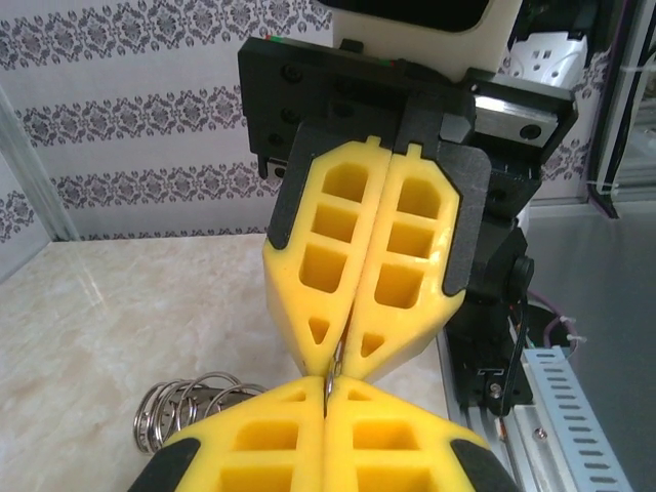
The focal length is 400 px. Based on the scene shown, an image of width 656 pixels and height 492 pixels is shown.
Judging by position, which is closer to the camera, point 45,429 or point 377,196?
point 377,196

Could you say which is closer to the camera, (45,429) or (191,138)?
(45,429)

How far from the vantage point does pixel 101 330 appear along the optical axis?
54.8cm

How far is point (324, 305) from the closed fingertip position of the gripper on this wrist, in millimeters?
21

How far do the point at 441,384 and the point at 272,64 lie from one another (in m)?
0.377

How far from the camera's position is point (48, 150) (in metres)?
0.766

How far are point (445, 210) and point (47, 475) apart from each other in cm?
46.2

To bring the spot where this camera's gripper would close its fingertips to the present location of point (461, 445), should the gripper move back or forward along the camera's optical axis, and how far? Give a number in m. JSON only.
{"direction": "back", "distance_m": 0.031}

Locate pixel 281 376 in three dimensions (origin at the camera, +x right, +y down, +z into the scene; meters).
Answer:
(-0.044, 0.141, 0.445)

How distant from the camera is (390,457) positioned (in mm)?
60

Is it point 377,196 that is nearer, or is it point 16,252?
point 377,196

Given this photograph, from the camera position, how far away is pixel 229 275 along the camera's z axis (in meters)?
0.622

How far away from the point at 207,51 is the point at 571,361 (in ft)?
2.133

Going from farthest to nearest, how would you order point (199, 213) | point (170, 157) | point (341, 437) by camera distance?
point (199, 213) > point (170, 157) > point (341, 437)

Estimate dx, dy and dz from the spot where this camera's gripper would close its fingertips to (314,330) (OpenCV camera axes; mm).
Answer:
(-3, -15, 3)

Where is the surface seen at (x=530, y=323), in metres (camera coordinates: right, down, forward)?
(0.245, 0.087, 0.469)

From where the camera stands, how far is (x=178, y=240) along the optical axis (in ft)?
2.408

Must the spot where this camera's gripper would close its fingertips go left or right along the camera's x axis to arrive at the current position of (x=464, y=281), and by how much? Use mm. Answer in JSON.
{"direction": "right", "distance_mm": 34}

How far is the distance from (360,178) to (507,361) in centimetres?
37.1

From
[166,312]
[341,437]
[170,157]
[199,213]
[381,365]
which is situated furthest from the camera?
[199,213]

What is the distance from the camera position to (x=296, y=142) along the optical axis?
109 millimetres

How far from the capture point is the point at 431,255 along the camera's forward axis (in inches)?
3.89

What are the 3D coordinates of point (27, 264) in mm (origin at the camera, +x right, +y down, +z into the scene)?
(-539, 28, 731)

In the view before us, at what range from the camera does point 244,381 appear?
44.6 centimetres

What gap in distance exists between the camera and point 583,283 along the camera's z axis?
50.8 centimetres

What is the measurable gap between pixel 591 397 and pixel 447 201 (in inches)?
15.21

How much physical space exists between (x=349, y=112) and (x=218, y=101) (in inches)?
24.38
